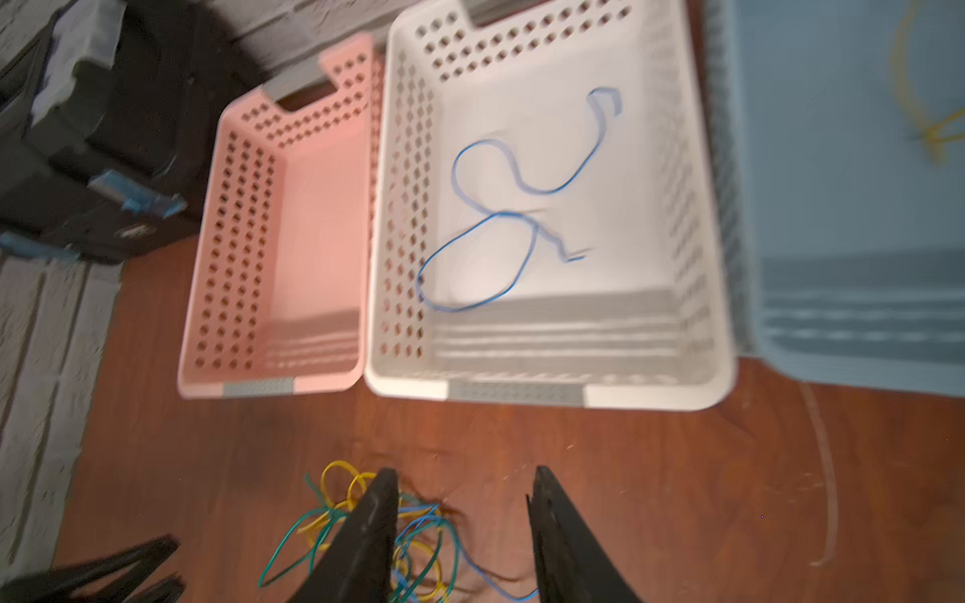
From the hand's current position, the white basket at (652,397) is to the right.
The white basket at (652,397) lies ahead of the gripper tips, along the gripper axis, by 65 mm.
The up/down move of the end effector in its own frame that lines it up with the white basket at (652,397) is 27 mm down.
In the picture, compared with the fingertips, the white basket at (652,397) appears higher.
